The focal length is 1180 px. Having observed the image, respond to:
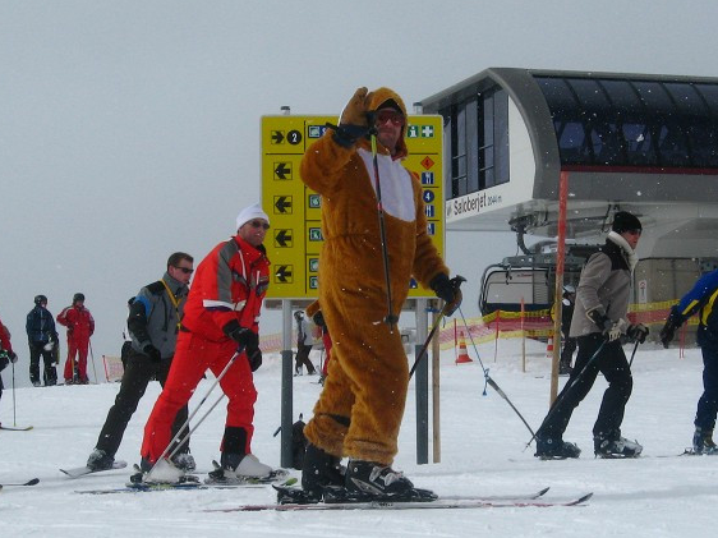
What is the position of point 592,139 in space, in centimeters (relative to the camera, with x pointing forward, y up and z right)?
(3062, 338, 610)

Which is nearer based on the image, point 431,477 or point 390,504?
point 390,504

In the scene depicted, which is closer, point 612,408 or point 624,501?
point 624,501

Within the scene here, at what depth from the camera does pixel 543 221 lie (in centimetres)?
3328

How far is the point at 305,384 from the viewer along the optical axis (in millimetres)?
19138

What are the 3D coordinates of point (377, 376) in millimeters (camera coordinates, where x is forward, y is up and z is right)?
(4921, -448, 78)

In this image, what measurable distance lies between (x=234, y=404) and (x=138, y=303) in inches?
51.1

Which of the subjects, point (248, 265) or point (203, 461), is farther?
point (203, 461)

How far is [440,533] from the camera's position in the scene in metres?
4.10

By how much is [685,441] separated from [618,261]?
127 inches

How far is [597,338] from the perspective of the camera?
806 centimetres

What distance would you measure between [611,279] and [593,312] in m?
0.27

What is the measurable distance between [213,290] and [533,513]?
2.79 metres

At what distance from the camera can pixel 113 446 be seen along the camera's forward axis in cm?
816

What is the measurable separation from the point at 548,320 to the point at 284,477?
19.9 m

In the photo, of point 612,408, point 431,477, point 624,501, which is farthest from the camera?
point 612,408

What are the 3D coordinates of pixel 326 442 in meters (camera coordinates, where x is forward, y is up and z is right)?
(5.16, -0.76, -0.14)

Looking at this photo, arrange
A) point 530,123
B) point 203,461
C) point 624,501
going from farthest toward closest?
point 530,123, point 203,461, point 624,501

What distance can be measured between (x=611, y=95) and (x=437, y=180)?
2359cm

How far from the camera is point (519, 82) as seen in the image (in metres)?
30.5

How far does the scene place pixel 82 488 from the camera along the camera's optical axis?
7.05m

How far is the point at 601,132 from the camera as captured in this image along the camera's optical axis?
3073cm

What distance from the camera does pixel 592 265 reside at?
8026 millimetres
